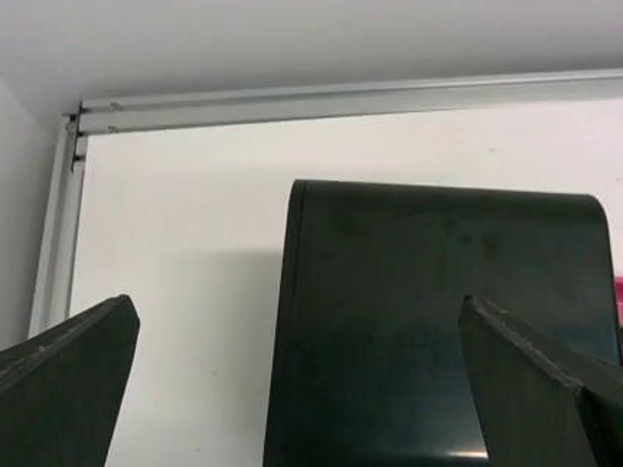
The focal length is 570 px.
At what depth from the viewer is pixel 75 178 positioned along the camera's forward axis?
57.6cm

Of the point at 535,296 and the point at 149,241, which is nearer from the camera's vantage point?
the point at 535,296

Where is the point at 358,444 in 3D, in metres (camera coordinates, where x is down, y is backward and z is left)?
(0.109, -0.288, -0.024)

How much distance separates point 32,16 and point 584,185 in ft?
1.752

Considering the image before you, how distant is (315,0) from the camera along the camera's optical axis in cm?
49.9

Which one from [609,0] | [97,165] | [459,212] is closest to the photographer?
[459,212]

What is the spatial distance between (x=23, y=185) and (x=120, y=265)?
0.591ft

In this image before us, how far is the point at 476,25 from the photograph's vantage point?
0.529 meters

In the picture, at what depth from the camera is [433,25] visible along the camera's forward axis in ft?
1.732

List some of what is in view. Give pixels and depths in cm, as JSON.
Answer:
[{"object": "metal rail", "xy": [431, 95], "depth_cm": 58.0}]

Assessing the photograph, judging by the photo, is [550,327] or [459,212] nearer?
[550,327]

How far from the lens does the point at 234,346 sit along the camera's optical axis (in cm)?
49.5

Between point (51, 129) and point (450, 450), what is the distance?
1.908 feet

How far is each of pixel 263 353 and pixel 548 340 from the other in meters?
0.401

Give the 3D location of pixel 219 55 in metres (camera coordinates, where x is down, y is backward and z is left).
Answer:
(-0.176, -0.563, 0.091)

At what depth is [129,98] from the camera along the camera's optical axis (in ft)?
2.003

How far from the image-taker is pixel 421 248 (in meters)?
0.326

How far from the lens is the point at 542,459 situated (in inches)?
3.80
